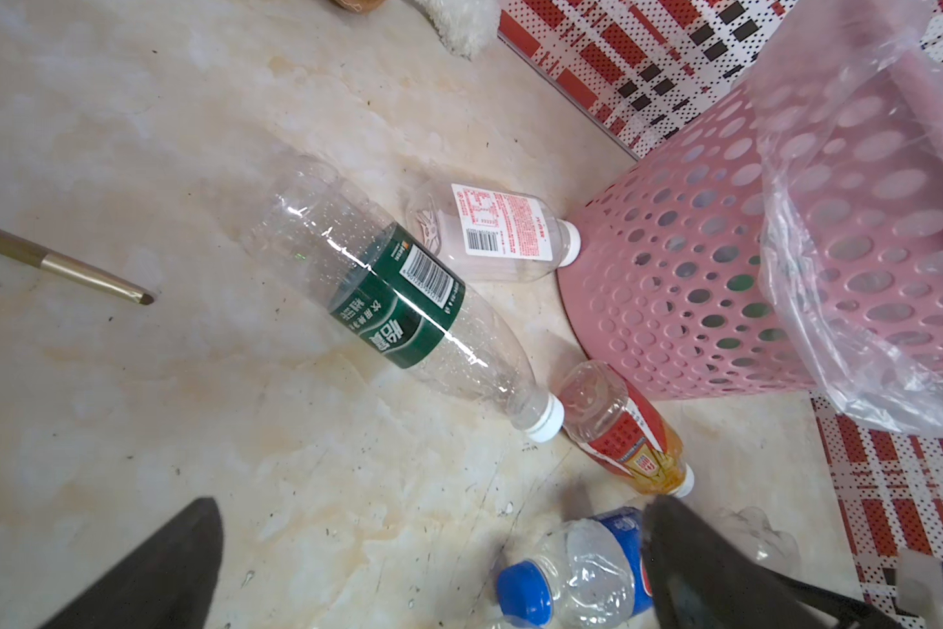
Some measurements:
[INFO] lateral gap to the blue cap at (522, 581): 5.3 cm right
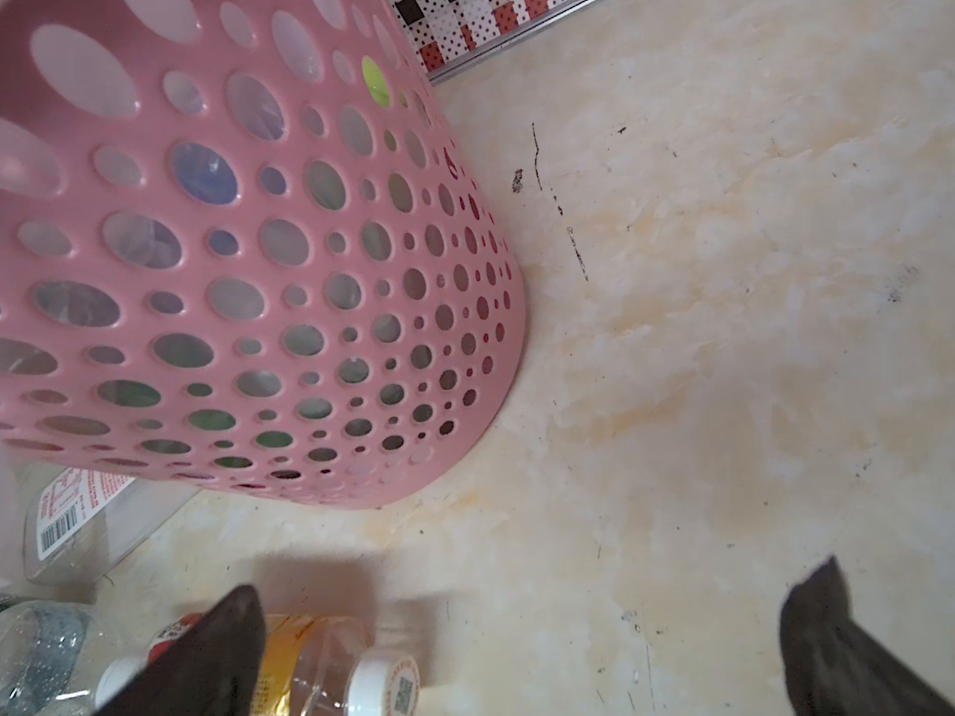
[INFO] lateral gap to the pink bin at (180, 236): 8.3 cm left
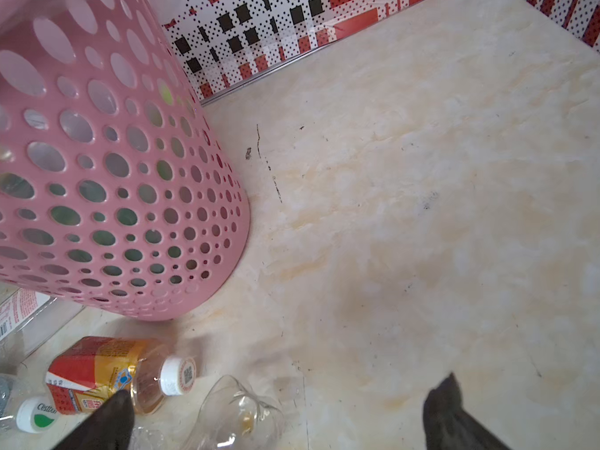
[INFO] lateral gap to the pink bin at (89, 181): 10.8 cm left
